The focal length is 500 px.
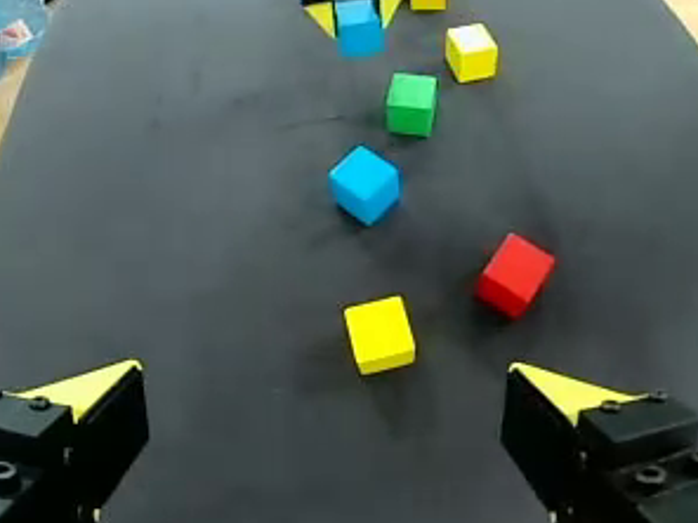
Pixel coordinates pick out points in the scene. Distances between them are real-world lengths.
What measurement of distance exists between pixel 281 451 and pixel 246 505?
0.037 m

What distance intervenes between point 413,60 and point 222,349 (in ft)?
0.857

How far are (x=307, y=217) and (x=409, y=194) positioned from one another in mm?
67

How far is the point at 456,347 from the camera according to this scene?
0.272 metres

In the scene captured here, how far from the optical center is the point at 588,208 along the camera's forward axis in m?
0.297

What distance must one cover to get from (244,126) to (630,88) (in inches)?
12.20

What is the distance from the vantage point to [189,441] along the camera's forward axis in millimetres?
263

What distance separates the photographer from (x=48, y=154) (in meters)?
0.375

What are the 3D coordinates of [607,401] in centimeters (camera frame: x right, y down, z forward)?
(5.2, 3.0, 8.8)

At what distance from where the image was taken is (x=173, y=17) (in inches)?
17.18

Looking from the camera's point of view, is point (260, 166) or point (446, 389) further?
point (260, 166)

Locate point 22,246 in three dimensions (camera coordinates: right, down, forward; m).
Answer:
(-0.258, -0.004, 0.334)

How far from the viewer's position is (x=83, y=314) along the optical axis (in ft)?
0.997

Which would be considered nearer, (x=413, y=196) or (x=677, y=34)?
(x=413, y=196)

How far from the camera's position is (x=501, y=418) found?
0.253 metres

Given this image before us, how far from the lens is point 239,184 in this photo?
33.5cm

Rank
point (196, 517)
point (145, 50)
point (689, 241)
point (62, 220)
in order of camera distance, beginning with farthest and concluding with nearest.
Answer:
1. point (145, 50)
2. point (62, 220)
3. point (689, 241)
4. point (196, 517)

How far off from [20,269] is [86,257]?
0.065m

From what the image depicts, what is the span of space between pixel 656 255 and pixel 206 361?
0.943 feet

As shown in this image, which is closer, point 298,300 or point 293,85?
point 298,300

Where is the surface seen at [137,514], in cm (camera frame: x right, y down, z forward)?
(-11.8, 15.2, 24.5)

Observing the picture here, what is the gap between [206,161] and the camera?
0.349m

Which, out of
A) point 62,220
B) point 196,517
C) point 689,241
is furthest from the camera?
point 62,220
